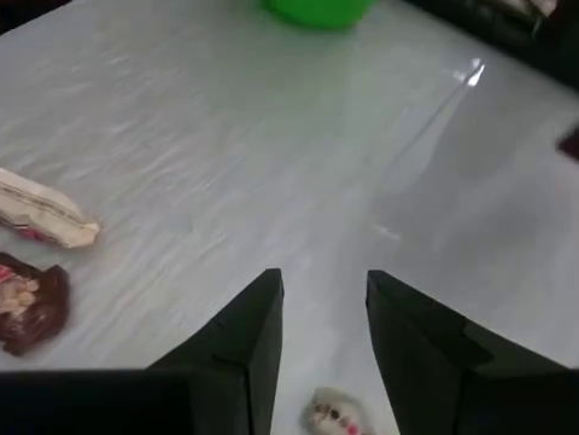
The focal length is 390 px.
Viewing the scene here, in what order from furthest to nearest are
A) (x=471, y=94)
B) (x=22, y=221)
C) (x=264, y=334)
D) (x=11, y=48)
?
(x=471, y=94) > (x=11, y=48) > (x=22, y=221) > (x=264, y=334)

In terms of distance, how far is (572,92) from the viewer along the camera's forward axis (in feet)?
1.284

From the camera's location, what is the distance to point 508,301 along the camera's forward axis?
24.3cm

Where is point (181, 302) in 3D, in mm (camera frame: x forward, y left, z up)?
(197, 54, -43)

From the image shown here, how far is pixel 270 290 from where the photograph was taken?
3.52 inches

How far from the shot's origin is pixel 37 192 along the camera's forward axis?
0.617 ft

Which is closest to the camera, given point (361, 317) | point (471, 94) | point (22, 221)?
point (22, 221)

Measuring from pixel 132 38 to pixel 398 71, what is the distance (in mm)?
218

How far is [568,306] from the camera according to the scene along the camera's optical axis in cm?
25.2

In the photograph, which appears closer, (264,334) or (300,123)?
(264,334)

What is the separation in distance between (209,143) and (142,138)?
41mm

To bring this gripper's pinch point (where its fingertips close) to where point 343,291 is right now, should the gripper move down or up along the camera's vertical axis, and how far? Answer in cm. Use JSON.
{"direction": "down", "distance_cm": 2.3}

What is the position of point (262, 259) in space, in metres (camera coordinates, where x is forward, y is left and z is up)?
(0.219, 0.015, -0.023)

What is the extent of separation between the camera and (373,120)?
30.2 cm

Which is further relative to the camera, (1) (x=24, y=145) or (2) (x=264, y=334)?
(1) (x=24, y=145)

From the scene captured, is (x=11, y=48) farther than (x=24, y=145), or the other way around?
(x=11, y=48)

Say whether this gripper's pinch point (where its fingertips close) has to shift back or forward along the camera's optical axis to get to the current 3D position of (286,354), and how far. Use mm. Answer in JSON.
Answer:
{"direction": "forward", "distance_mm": 86}

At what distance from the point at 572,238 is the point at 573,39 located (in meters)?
0.205

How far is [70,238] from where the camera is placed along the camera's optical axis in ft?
0.605

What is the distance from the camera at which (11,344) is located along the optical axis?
0.158 metres

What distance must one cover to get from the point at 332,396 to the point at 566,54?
39.2cm

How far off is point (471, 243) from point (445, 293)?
0.045 metres

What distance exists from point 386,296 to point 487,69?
0.373 metres

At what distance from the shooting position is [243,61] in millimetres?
302

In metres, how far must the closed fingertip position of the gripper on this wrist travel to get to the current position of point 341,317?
0.111

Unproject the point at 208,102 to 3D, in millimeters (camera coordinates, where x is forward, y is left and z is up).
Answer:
(271, 56, 80)

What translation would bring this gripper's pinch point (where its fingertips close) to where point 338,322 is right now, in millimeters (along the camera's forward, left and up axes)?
(101, -16, -37)
